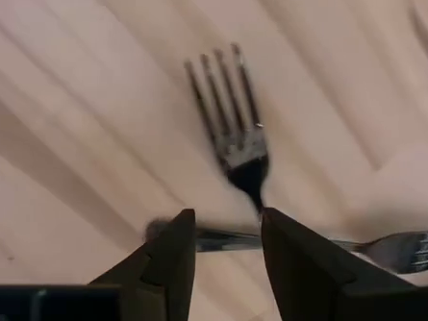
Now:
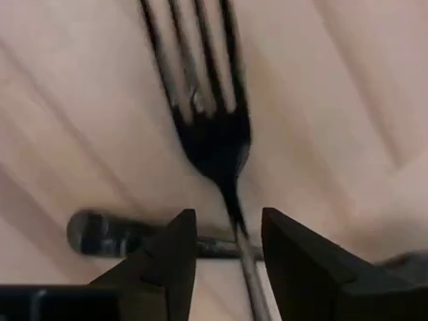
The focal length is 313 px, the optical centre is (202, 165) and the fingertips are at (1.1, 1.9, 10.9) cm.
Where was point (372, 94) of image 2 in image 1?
[352, 119]
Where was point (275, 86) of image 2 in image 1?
[283, 122]
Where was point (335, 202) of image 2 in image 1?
[333, 198]
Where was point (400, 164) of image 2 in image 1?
[379, 166]
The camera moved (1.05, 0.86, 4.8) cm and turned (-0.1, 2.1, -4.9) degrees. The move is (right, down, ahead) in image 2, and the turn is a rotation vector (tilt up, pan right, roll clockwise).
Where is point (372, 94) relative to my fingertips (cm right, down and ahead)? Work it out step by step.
Same point in image 1: (352, 119)
Lens distortion: small
Corrected for the turn = (352, 119) rotated by (0.1, -2.1, 4.9) degrees = (341, 132)
Disparity in y = 132 - 94 = 38 px
Pixels from centre = 132 - 165 = -33 px
Depth = (focal length * move down - pixels from centre * move ahead) / disparity = (313 * 0.86 - (-33) * 4.8) / 38 = (269.18 - (-158.4)) / 38 = 427.58 / 38 = 11.3 cm
Right of the camera = (x - centre x) * depth / focal length = (372 - 202) * 11.3 / 313 = 6.1 cm
Down from the camera = (y - centre y) * depth / focal length = (94 - 165) * 11.3 / 313 = -2.6 cm
From the fingertips = (right, down, depth) - fingertips = (6.1, -2.6, 11.3) - (1.1, 1.9, 10.9) = (5.0, -4.5, 0.4) cm
If I closed now, would that point be between the fingertips? no
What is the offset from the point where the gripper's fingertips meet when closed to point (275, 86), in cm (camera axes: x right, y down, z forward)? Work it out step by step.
Same point in image 1: (283, 122)
Lens distortion: small
Corrected for the turn = (283, 122) rotated by (0.1, -2.1, 4.9) degrees = (274, 128)
Disparity in y = 128 - 86 = 42 px
Pixels from centre = 128 - 165 = -37 px
Depth = (focal length * move down - pixels from centre * move ahead) / disparity = (313 * 0.86 - (-37) * 4.8) / 42 = (269.18 - (-177.6)) / 42 = 446.78 / 42 = 10.6 cm
Right of the camera = (x - centre x) * depth / focal length = (275 - 202) * 10.6 / 313 = 2.5 cm
Down from the camera = (y - centre y) * depth / focal length = (86 - 165) * 10.6 / 313 = -2.7 cm
From the fingertips = (right, down, depth) - fingertips = (2.5, -2.7, 10.6) - (1.1, 1.9, 10.9) = (1.4, -4.6, -0.3) cm
If I closed now, would that point be between the fingertips? no
